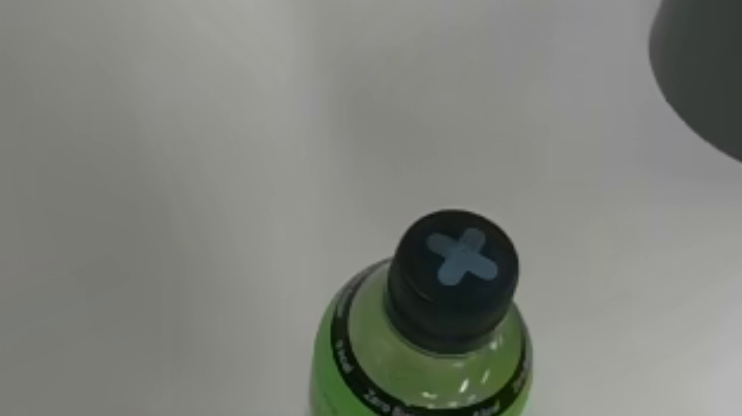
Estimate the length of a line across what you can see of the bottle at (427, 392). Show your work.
True size ≈ 5.8 cm
Edge pixels: (313, 379), (520, 404)
Apparent size = √((520 − 313)² + (404 − 379)²) = 209 px
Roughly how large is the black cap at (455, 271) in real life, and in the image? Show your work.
True size ≈ 3.5 cm
Edge pixels: (418, 346), (482, 219)
Apparent size = √((482 − 418)² + (346 − 219)²) = 142 px
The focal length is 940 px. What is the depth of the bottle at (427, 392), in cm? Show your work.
Distance = focal length × true size ÷ apparent size = 940 × 5.8 ÷ 209 = 26.1 cm
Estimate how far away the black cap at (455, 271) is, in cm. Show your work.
Distance = focal length × true size ÷ apparent size = 940 × 3.5 ÷ 142 = 23.2 cm
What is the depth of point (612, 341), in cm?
44.0
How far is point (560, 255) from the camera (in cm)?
46.4
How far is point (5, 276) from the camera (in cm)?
45.6
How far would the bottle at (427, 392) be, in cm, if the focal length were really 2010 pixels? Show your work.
Distance = focal length × true size ÷ apparent size = 2010 × 5.8 ÷ 209 = 55.8 cm
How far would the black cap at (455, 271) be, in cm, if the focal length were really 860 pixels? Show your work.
Distance = focal length × true size ÷ apparent size = 860 × 3.5 ÷ 142 = 21.2 cm
